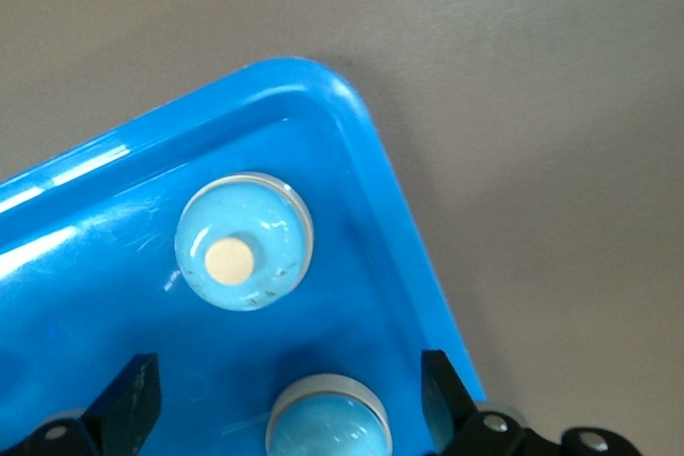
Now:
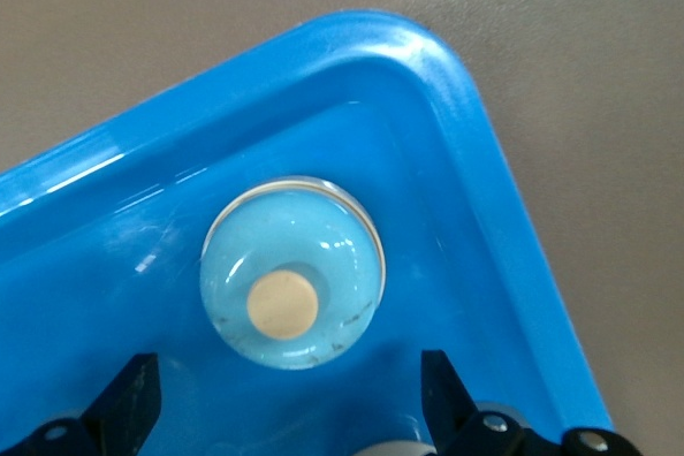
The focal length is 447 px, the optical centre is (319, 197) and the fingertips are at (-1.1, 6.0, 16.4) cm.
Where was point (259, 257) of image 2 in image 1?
[215, 229]
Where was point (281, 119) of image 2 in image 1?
[239, 129]
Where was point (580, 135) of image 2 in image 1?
[460, 146]
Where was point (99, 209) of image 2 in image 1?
[104, 193]
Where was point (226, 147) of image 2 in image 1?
[198, 150]
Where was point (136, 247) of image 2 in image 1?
[131, 222]
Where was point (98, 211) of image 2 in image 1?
[103, 195]
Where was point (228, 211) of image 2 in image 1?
[197, 196]
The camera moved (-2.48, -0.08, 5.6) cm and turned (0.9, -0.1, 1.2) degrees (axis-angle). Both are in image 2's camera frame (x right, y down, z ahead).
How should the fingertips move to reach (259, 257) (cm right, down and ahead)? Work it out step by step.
Match in image 1: (215, 229)
Lens distortion: small
Corrected for the turn = (215, 229) rotated by (-0.9, 0.1, -1.2) degrees = (216, 238)
Parallax in x = 216 - 259 = -43 px
Pixels from centre = 216 - 319 = -103 px
Depth = (focal length · move right - pixels from centre · move ahead) / parallax = (447 · (-2.48) - (-103) · 5.6) / (-43) = (-1108.56 - (-576.8)) / (-43) = -531.76 / (-43) = 12.4 cm
Right of the camera = (x - centre x) · depth / focal length = (259 - 319) · 12.4 / 447 = -1.7 cm
Down from the camera = (y - centre y) · depth / focal length = (257 - 197) · 12.4 / 447 = 1.7 cm
From the fingertips = (right, down, depth) - fingertips = (-1.7, 1.7, 12.4) - (-1.1, 6.0, 16.4) = (-0.6, -4.3, -4.0) cm
Would closing now pinch that exact spot? no
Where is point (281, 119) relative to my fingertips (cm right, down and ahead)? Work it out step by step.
Match in image 1: (239, 129)
Lens distortion: small
Corrected for the turn = (239, 129) rotated by (-0.9, 0.1, -1.2) degrees = (239, 138)
Parallax in x = 239 - 281 = -42 px
Pixels from centre = 239 - 319 = -80 px
Depth = (focal length · move right - pixels from centre · move ahead) / parallax = (447 · (-2.48) - (-80) · 5.6) / (-42) = (-1108.56 - (-448)) / (-42) = -660.56 / (-42) = 15.7 cm
Right of the camera = (x - centre x) · depth / focal length = (281 - 319) · 15.7 / 447 = -1.3 cm
Down from the camera = (y - centre y) · depth / focal length = (119 - 197) · 15.7 / 447 = -2.7 cm
From the fingertips = (right, down, depth) - fingertips = (-1.3, -2.7, 15.7) - (-1.1, 6.0, 16.4) = (-0.2, -8.7, -0.7) cm
Would closing now pinch that exact spot? no
